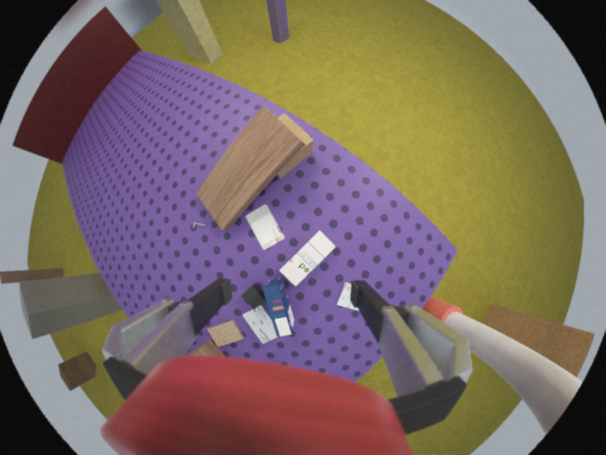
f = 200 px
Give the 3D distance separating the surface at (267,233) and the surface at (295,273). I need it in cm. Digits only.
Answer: 10
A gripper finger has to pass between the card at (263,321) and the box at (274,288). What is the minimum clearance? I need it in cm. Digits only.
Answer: 2
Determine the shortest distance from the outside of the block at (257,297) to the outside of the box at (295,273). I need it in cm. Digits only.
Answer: 6
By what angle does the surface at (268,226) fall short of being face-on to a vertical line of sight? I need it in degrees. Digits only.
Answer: 0
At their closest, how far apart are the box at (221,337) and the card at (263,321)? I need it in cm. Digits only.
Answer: 3
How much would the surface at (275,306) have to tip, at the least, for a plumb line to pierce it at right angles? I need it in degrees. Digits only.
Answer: 0
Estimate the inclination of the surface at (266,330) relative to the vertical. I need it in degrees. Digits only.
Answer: 90
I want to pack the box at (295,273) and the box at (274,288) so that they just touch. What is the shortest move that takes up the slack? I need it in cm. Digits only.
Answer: 1
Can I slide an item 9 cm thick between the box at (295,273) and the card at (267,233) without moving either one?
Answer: No.
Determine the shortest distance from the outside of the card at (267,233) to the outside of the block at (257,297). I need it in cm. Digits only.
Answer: 8
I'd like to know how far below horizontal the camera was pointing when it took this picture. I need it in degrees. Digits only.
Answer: 86
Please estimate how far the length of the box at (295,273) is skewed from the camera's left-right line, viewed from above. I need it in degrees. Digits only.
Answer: 45
